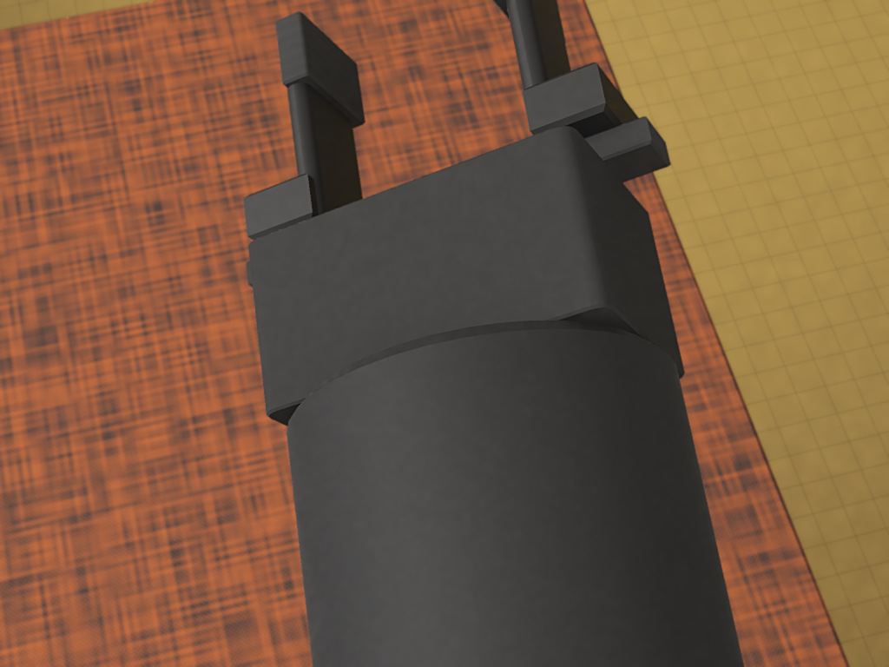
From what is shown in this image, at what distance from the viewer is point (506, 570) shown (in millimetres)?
231

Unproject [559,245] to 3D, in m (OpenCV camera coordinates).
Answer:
(0.020, -0.015, 0.257)

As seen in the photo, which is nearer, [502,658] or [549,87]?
[502,658]

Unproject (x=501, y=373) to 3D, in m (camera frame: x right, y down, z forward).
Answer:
(0.009, 0.006, 0.244)

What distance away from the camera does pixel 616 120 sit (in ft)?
0.916

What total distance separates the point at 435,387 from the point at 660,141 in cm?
7.3

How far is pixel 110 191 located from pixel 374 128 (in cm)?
11.2

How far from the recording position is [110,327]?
1.899 feet

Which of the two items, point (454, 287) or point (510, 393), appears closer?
point (510, 393)

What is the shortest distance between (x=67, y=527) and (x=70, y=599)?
27 mm

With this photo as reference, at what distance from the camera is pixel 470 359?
24.5 cm

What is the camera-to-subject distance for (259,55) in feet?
2.114

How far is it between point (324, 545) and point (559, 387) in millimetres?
48

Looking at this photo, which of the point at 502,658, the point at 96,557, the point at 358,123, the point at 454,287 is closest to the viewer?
the point at 502,658

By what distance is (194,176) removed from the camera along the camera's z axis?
0.613m

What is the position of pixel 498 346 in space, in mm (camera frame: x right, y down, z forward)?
(9, 2, 245)

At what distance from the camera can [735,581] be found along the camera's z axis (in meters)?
0.534

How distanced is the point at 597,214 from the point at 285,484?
1.016 feet

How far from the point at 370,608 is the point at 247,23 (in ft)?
1.501

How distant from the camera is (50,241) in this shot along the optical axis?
59.7 cm

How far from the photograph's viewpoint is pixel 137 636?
20.49 inches

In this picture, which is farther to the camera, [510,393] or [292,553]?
[292,553]

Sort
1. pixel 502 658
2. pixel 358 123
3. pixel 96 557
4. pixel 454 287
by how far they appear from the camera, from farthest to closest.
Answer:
pixel 96 557, pixel 358 123, pixel 454 287, pixel 502 658
